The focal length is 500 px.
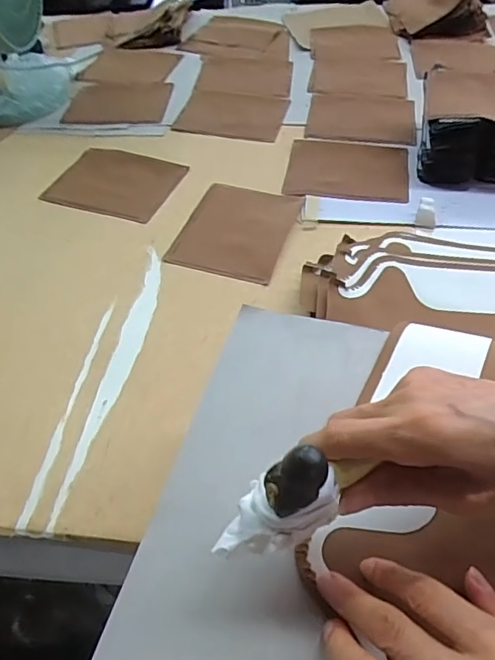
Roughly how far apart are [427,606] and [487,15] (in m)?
1.256

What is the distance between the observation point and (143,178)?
0.757 meters

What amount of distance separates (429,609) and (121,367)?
0.386m

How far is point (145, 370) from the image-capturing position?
21.16 inches

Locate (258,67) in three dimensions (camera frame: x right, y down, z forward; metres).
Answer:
(0.023, -0.517, 0.983)

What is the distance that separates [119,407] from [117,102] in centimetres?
69.6

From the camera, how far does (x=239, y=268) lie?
64.0 cm

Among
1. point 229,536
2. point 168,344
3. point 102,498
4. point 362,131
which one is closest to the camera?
point 229,536

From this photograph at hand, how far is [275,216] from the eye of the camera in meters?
0.704

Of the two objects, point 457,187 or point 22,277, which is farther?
point 457,187

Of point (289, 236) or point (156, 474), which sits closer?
point (156, 474)

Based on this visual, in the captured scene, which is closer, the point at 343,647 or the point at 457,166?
the point at 343,647

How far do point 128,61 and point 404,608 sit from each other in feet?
3.602

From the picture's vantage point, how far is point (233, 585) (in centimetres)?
28.2

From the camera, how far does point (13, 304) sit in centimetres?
62.4

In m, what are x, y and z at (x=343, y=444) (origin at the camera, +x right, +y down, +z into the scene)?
(0.046, 0.054, 0.239)

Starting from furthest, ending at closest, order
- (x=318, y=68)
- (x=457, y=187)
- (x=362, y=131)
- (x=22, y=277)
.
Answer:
(x=318, y=68)
(x=362, y=131)
(x=457, y=187)
(x=22, y=277)

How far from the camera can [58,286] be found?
0.616m

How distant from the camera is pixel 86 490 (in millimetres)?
444

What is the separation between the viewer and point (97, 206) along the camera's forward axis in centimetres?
73.6

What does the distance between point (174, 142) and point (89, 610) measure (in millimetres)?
742

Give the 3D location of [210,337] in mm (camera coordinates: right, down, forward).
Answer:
(-43, 9, 579)

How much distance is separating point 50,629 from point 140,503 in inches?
16.41
